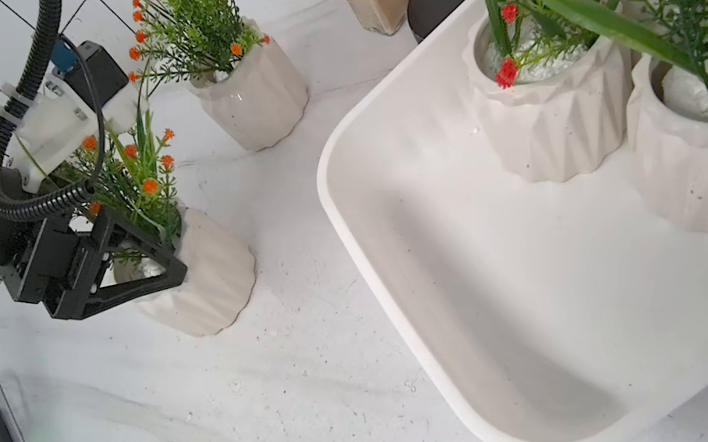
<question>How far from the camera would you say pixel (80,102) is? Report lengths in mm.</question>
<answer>About 313 millimetres</answer>
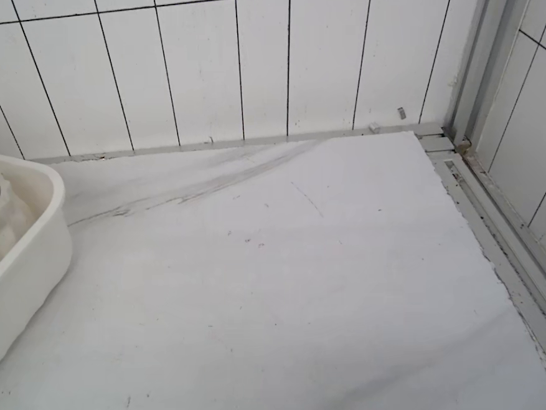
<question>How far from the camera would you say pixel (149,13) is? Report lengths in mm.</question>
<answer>About 403 millimetres</answer>
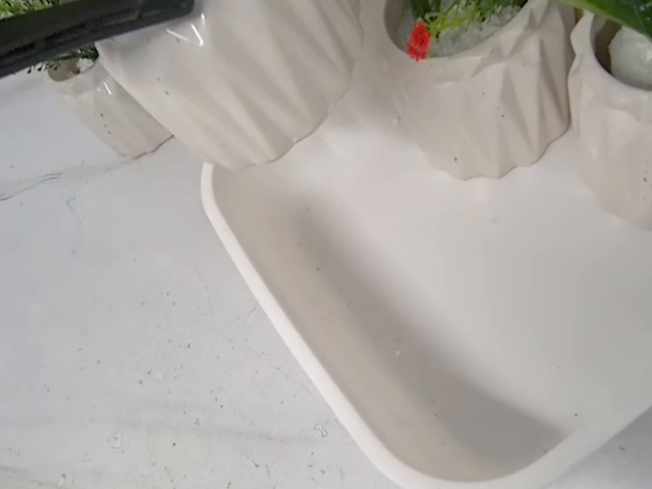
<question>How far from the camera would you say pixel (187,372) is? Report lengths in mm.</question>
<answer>About 376 millimetres</answer>
